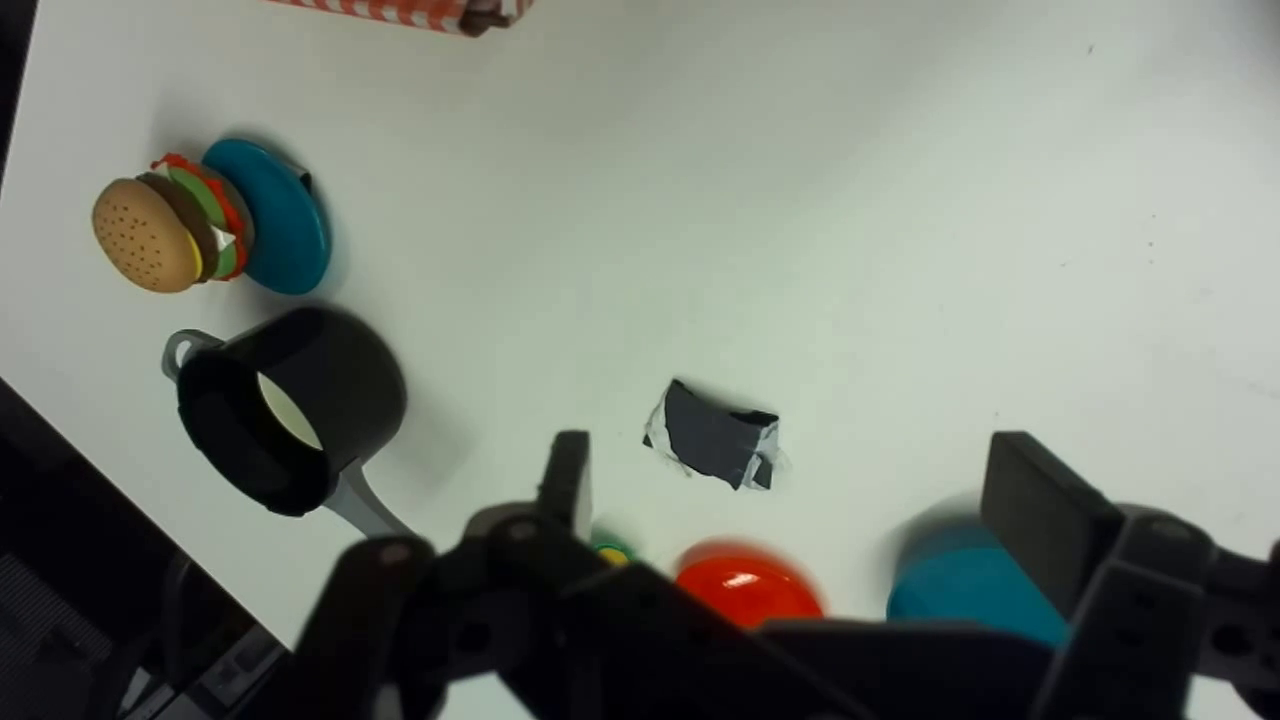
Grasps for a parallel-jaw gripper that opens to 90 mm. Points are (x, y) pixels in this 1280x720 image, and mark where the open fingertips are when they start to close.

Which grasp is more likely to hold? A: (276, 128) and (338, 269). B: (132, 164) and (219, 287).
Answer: B

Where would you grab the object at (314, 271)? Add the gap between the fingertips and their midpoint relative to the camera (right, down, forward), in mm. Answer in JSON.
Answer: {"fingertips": [[149, 153], [217, 294]], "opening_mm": 87, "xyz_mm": [-272, -80, 435]}

